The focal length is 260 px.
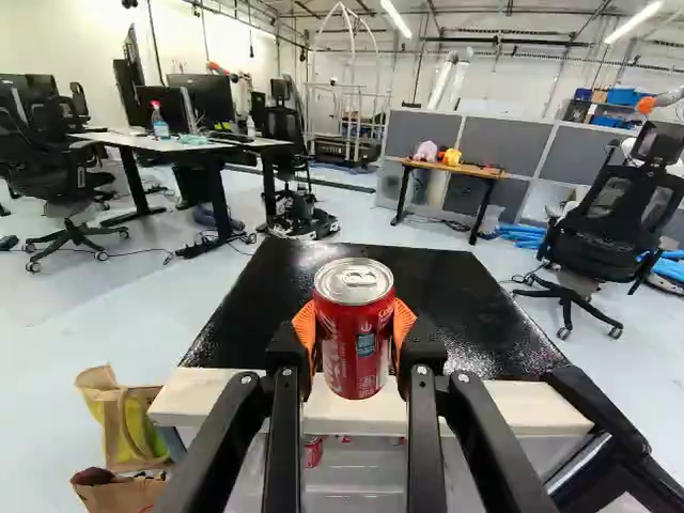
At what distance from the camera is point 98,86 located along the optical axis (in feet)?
14.585

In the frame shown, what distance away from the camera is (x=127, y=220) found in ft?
8.217

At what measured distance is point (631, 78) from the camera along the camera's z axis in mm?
5249

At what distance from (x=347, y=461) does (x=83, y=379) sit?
85.8cm

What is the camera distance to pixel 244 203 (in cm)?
320.2

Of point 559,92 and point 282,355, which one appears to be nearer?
point 282,355

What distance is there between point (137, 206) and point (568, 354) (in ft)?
12.196

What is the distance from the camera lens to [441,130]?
108.64 inches

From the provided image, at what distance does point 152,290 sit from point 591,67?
8.830m

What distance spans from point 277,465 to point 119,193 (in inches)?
159.29

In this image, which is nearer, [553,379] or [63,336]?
[553,379]

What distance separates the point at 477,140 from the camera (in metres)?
2.693

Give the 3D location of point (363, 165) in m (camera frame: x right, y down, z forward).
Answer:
(0.250, -2.339, 5.802)

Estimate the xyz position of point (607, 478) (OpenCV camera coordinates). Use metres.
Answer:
(0.251, 0.207, 0.240)

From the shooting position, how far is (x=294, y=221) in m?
2.367

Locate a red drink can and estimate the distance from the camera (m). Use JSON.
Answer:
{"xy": [356, 348], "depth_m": 0.177}

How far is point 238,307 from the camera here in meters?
0.358

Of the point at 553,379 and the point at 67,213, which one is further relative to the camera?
the point at 67,213
